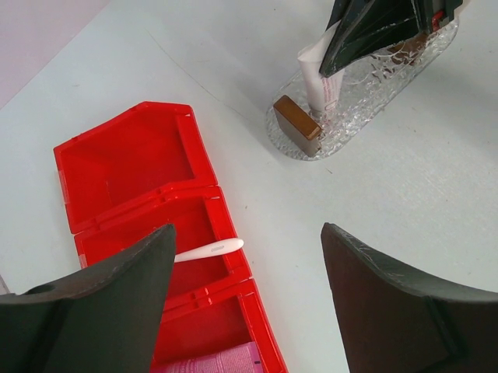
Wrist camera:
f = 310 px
Is the tool tip left of the toothbrush seen at (226, 246)?
Answer: No.
Determine how far the end effector tips are from the pink toothpaste tube. (in centimetres)
Answer: 25.3cm.
how far forward along the approach axis is the toothbrush seen at (226, 246) relative to the finger tips
(in centimetres)
Answer: 8.8cm.
